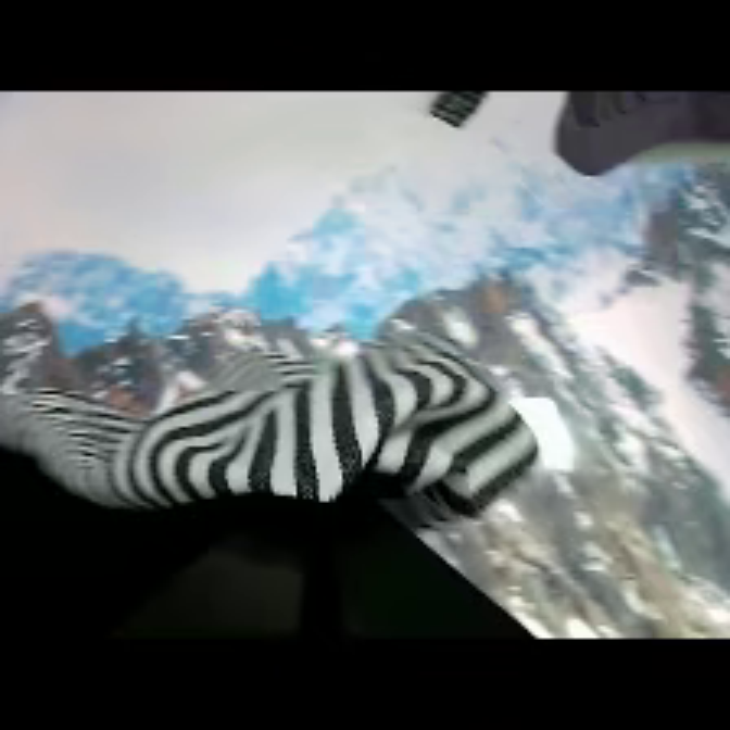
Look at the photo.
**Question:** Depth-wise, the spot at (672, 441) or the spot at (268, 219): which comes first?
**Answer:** the spot at (672, 441)

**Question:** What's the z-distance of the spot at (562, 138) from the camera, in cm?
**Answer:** 74.2 cm

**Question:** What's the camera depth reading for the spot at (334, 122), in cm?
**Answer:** 76.2 cm

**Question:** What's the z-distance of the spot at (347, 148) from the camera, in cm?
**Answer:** 74.8 cm

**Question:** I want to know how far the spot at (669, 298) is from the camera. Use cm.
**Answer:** 66.4 cm

